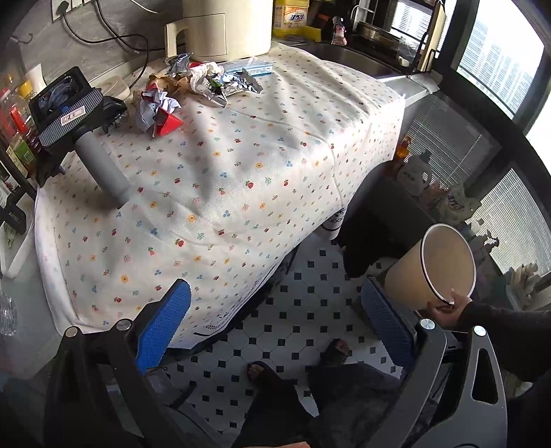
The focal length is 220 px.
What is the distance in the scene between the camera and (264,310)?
1.013m

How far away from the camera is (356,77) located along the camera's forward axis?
0.374 m

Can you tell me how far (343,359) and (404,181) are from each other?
0.941 meters

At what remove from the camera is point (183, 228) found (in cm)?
18.5

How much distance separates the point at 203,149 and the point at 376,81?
43.9 centimetres

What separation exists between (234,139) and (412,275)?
22.43 inches

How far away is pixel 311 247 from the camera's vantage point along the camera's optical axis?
119.1cm

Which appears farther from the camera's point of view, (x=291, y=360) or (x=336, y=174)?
(x=291, y=360)

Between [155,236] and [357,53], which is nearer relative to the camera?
[155,236]

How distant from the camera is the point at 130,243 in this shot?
0.171 m

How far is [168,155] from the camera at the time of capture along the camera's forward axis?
0.230 metres

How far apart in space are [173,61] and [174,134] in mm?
212

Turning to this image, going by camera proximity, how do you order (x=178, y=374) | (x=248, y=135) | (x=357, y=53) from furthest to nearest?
(x=178, y=374), (x=357, y=53), (x=248, y=135)

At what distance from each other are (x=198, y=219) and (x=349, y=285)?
3.539 ft

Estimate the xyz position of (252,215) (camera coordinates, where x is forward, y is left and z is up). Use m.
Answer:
(0.233, 0.025, 0.009)

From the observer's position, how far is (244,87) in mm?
285

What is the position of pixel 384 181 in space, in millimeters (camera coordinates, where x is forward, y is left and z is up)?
(1022, -578, 226)

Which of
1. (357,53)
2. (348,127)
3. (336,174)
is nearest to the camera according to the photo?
(348,127)

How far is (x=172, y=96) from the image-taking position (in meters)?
0.282

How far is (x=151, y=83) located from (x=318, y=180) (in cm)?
30.1

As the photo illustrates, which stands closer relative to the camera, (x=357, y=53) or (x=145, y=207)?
(x=145, y=207)

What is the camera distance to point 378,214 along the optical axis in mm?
1195

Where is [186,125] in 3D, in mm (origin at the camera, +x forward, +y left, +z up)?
(256, 123, 136)
